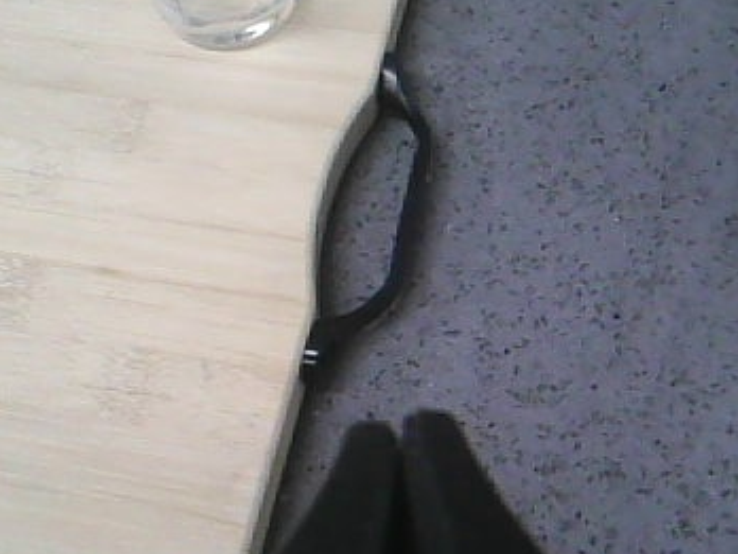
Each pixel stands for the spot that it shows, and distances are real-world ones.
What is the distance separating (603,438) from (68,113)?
18.1 cm

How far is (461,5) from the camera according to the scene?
1.156ft

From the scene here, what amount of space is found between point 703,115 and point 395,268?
11.6 cm

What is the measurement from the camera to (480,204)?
310 mm

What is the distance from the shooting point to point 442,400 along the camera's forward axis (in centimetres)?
27.9

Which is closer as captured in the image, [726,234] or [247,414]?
[247,414]

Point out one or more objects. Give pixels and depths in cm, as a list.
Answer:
- black handle [378,230]: 30.7 cm

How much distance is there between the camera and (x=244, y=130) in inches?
12.10

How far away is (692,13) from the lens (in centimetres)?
34.5

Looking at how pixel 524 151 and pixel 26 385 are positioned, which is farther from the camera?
pixel 524 151

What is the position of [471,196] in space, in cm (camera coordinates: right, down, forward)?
(3.1, -2.4, 31.2)

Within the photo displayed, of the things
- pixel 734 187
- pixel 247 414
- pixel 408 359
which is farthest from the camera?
pixel 734 187

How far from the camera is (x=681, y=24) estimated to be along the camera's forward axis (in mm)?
343

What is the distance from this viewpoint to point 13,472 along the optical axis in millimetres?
257

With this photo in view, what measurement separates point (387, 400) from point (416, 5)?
0.482 feet

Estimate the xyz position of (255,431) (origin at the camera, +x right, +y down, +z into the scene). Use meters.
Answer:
(-0.028, 0.038, 0.258)

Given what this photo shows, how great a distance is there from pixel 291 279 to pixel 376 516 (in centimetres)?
19.0

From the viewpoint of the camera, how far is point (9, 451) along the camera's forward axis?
0.260 metres
